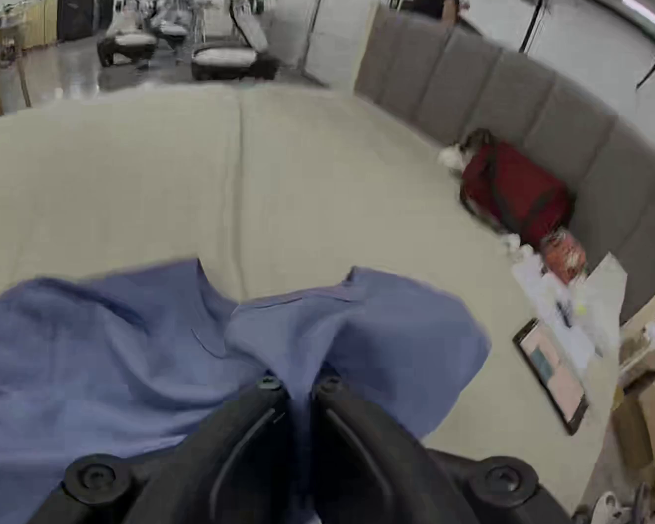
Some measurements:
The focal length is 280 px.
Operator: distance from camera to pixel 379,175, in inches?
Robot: 18.5 inches.
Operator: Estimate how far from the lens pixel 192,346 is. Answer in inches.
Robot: 7.0 inches.
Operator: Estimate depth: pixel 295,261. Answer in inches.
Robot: 11.2 inches.
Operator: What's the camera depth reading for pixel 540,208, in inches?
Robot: 17.5 inches.
